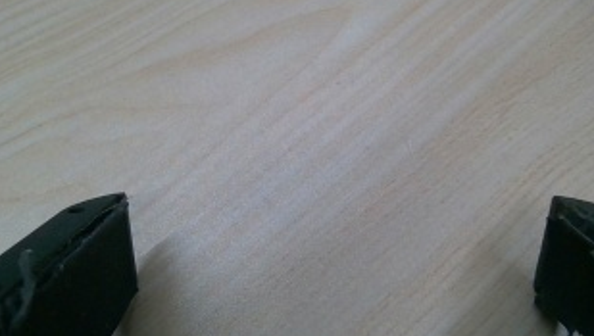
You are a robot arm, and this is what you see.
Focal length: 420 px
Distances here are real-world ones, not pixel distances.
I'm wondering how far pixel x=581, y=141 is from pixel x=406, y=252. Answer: 63 millimeters
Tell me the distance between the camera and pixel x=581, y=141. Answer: 120 millimeters
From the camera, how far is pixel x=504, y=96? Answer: 128 millimeters
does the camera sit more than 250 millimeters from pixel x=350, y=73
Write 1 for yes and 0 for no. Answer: 0
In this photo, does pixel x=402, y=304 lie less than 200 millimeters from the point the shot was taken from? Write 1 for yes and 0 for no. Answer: 1
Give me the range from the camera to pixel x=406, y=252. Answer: 107 millimeters
